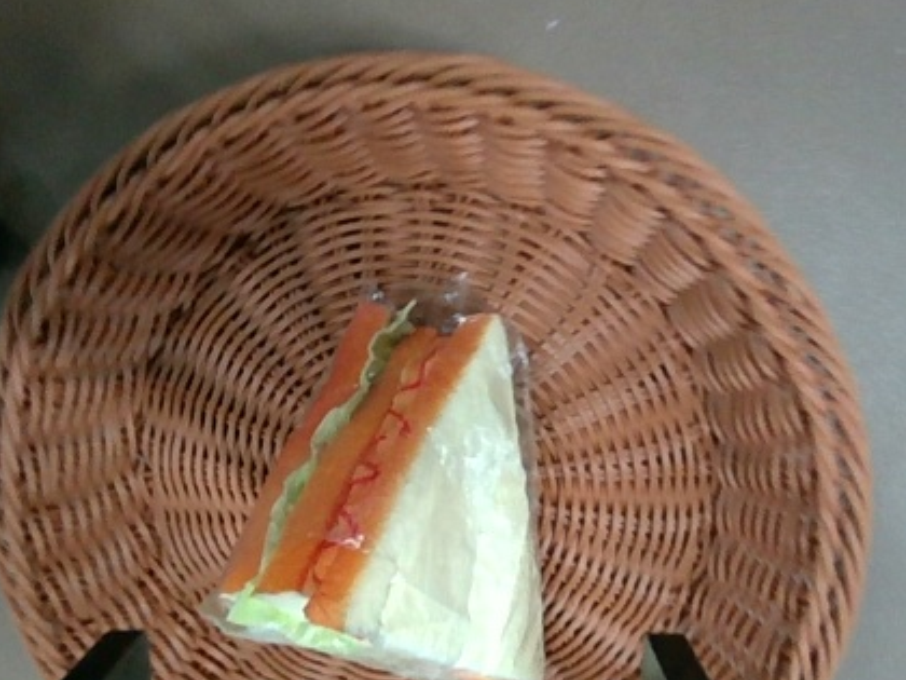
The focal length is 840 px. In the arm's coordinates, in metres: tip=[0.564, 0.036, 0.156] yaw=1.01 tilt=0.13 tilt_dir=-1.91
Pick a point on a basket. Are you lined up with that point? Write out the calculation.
Basket: pixel (180, 311)
Spot straight below the gripper: (447, 531)
Error right in the image ~ -0.112 m
Error up in the image ~ 0.047 m
Image right, in the arm's axes = (cos(yaw), sin(yaw)) = (cos(1.01), sin(1.01)) = (0.532, 0.847)
Image up, in the arm's axes = (-sin(yaw), cos(yaw)) = (-0.847, 0.532)
Move = error right * image right + error up * image up = -0.112 * (0.532, 0.847) + 0.047 * (-0.847, 0.532) = (-0.099, -0.070) m
New position = tip + move = (0.564, 0.036) + (-0.099, -0.070) = (0.465, -0.034) m
Distance to move = sqrt((-0.099)**2 + (-0.070)**2) = 0.121 m
Lined up (within 0.02 m)? 0.121 >= 0.02, so no
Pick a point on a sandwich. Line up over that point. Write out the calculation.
Sandwich: pixel (385, 551)
Spot straight below the gripper: (447, 531)
Error right in the image ~ -0.011 m
Error up in the image ~ 0.004 m
Image right, in the arm's axes = (cos(yaw), sin(yaw)) = (cos(1.01), sin(1.01)) = (0.532, 0.847)
Image up, in the arm's axes = (-sin(yaw), cos(yaw)) = (-0.847, 0.532)
Move = error right * image right + error up * image up = -0.011 * (0.532, 0.847) + 0.004 * (-0.847, 0.532) = (-0.009, -0.007) m
New position = tip + move = (0.564, 0.036) + (-0.009, -0.007) = (0.555, 0.029) m
Distance to move = sqrt((-0.009)**2 + (-0.007)**2) = 0.011 m
Lined up already (within 0.02 m)? 0.011 < 0.02, so yes
